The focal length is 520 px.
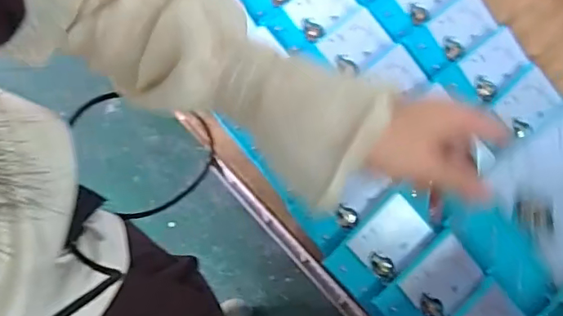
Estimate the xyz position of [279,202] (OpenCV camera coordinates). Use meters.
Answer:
(-0.001, 0.050, 0.577)

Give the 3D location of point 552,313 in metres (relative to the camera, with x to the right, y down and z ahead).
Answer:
(0.274, 0.157, 0.500)

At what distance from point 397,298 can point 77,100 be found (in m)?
0.819

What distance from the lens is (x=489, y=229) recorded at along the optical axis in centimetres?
34.3

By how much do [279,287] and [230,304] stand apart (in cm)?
20.9

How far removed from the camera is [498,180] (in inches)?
13.29

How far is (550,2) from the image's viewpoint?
0.673 meters

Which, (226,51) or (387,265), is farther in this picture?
(387,265)

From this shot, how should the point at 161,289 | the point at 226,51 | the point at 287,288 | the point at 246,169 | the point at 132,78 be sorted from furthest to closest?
the point at 287,288
the point at 246,169
the point at 161,289
the point at 132,78
the point at 226,51

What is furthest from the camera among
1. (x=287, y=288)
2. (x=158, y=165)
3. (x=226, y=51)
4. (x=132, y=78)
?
(x=158, y=165)

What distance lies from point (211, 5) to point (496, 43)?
0.407 metres

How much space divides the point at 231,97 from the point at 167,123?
0.791m

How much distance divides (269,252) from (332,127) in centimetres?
71.7

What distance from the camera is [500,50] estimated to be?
1.991 ft

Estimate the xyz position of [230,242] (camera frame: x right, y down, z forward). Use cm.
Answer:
(-9.9, 16.4, 100.6)

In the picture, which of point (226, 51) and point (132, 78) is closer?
point (226, 51)

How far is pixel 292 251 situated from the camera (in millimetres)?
909

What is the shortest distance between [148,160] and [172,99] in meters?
0.750

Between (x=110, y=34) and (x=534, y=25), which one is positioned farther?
(x=534, y=25)

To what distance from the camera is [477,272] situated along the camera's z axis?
52.4cm

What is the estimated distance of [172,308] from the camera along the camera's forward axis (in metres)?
0.388

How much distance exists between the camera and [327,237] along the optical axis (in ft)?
1.812

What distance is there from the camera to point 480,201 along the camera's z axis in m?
0.341
